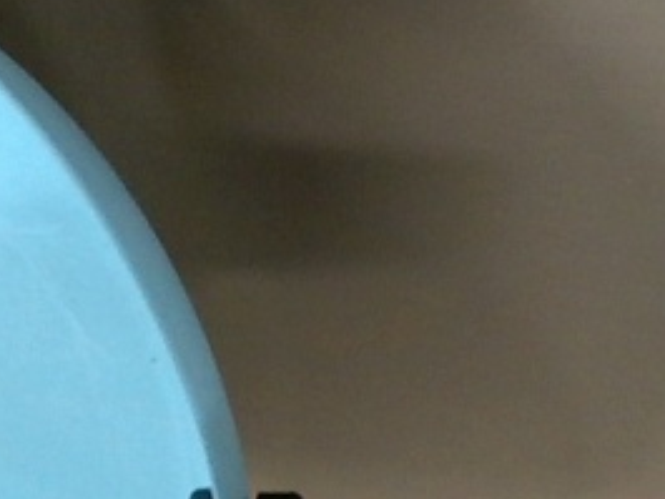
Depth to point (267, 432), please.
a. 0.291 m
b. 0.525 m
a
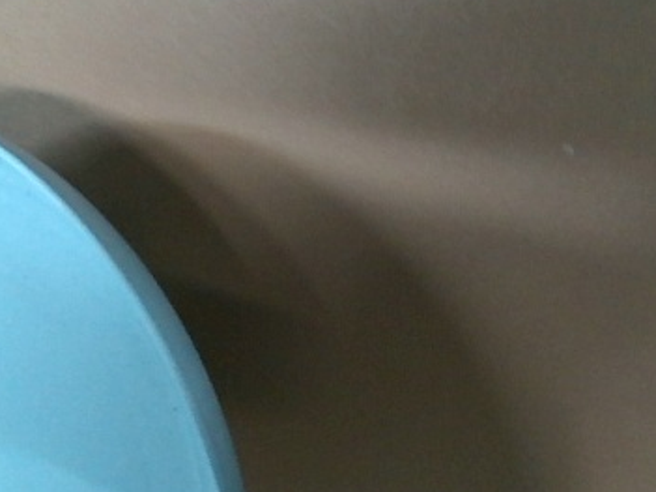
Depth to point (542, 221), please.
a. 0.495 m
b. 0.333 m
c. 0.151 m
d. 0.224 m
c
